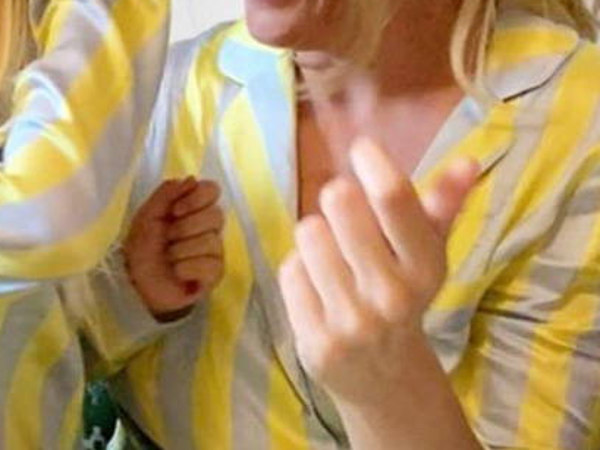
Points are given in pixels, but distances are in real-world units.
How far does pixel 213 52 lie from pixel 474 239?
0.27 meters

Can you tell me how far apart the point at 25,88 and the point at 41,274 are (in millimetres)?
112

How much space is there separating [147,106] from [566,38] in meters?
0.29

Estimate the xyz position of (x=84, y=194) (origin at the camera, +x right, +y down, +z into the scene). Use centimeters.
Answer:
(-12, -2, 105)

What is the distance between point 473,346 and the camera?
46.7 inches

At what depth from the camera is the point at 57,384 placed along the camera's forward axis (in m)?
1.19

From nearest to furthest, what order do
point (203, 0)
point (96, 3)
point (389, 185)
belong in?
point (389, 185) → point (96, 3) → point (203, 0)

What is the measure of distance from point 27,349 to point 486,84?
338 millimetres

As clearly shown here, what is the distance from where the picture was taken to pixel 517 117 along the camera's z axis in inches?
47.4

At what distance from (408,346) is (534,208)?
246mm

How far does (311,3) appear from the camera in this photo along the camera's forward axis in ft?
3.89

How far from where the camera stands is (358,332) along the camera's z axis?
0.93 m

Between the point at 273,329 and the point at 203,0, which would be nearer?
the point at 273,329

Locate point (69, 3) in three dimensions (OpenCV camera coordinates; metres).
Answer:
(-0.14, -0.13, 1.11)

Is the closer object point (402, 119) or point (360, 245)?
point (360, 245)

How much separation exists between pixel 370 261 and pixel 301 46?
31 cm

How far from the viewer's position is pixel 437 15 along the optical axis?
1.27 meters

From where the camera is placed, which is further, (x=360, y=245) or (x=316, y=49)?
(x=316, y=49)

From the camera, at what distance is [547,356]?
1.17 metres

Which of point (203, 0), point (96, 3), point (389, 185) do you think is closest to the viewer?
point (389, 185)

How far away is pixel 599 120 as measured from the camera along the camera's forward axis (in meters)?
1.20

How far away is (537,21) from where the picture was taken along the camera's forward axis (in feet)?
4.11

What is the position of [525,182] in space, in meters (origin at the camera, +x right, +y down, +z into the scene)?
(0.14, -0.03, 1.19)
